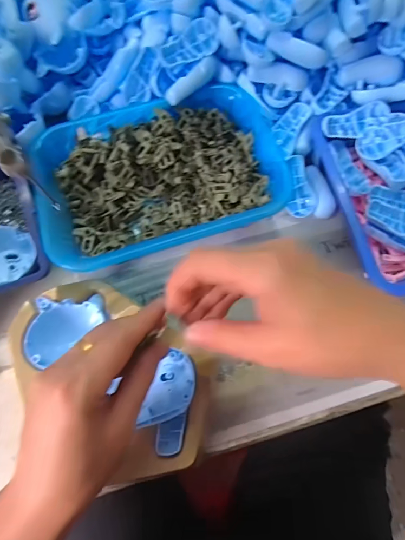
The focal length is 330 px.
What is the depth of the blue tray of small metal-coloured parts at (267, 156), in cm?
37.7
